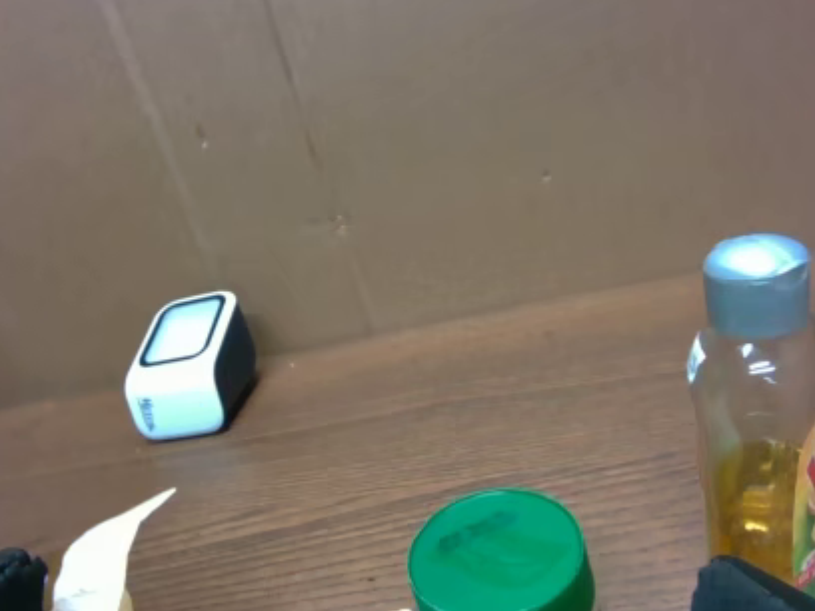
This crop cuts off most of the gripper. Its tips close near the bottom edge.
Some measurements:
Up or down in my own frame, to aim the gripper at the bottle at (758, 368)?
down
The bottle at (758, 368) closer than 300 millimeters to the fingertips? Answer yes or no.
yes
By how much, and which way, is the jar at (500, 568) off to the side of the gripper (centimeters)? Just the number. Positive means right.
4.0
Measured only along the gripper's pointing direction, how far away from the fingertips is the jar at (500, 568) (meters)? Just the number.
0.105
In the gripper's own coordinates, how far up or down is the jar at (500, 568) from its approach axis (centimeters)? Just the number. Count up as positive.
-9.4
